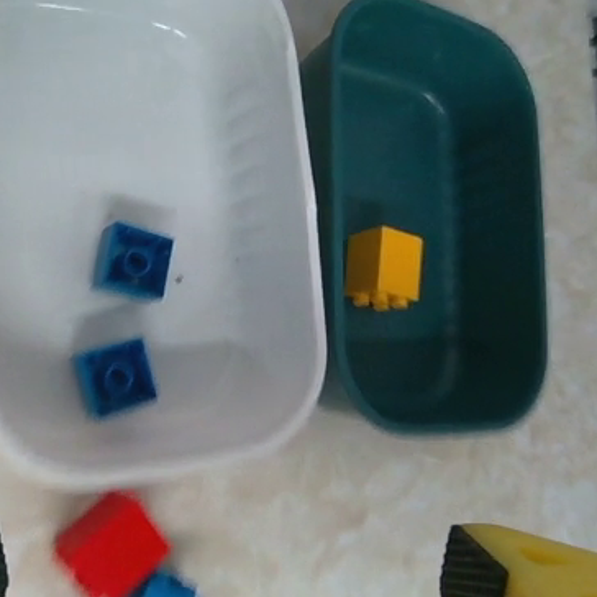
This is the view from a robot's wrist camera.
Input: Which image half, left or right, should the arm drop a lid in so it is on the other side from the red brick at column 110, row 546?
Output: Right.
Input: A person stands in front of the camera, facing it. Which of their hands, right or left, is farther from the red brick at column 110, row 546?
Output: Left.
Input: Turning the image 90 degrees counterclockwise, in which half would the white bin at column 115, row 99 land, top or bottom?
Output: Bottom.
